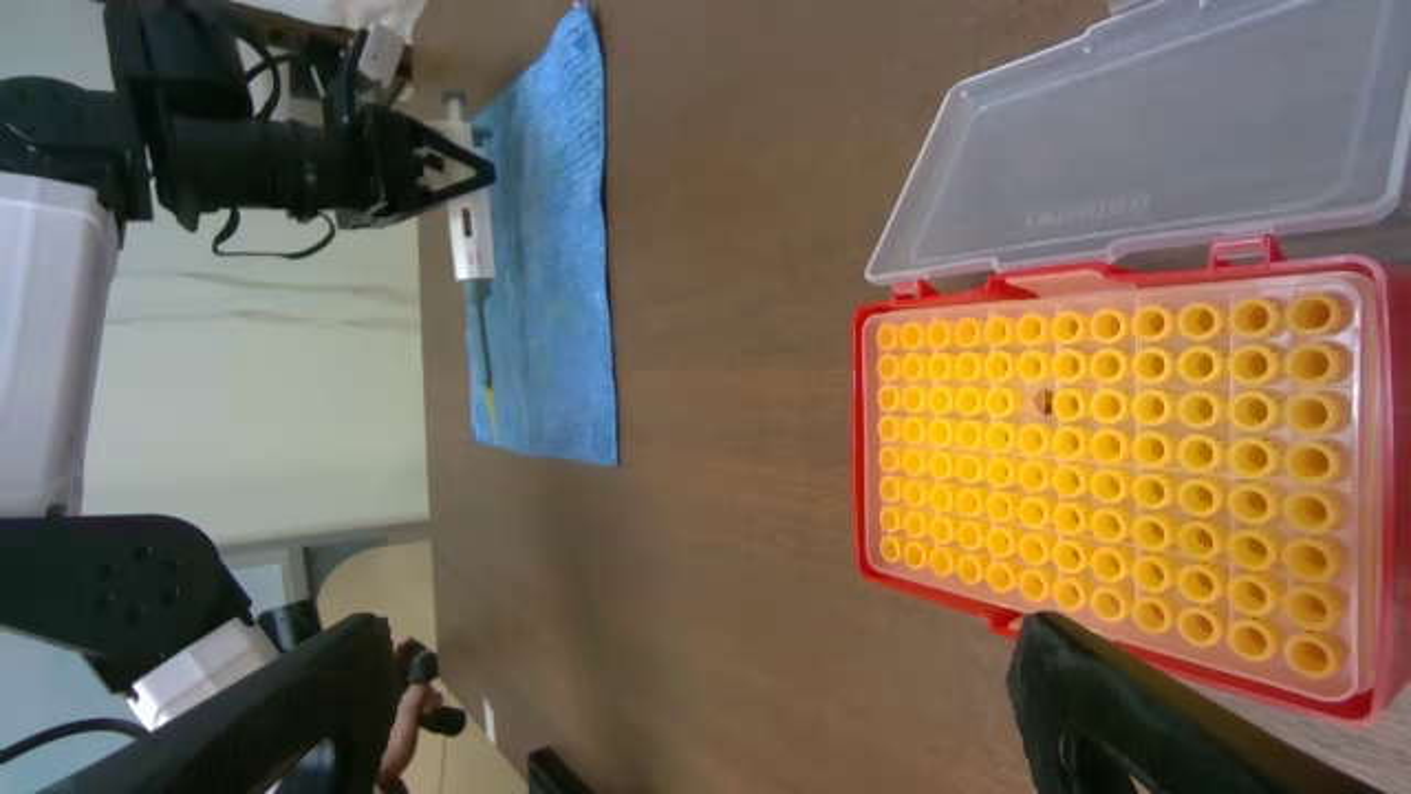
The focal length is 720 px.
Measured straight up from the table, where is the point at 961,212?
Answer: 21 mm
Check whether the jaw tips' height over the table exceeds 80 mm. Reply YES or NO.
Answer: YES
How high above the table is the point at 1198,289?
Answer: 58 mm
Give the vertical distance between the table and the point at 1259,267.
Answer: 58 mm
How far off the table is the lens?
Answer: 223 mm
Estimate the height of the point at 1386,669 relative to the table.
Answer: 55 mm
